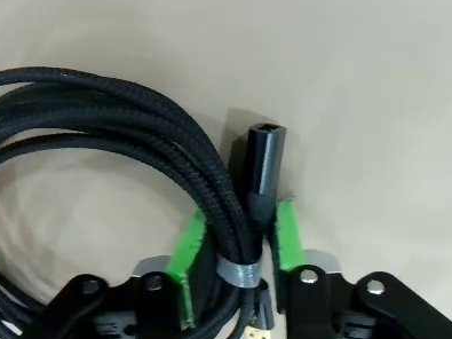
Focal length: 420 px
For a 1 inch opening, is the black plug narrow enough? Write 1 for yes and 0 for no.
1
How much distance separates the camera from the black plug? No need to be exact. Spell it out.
Five inches
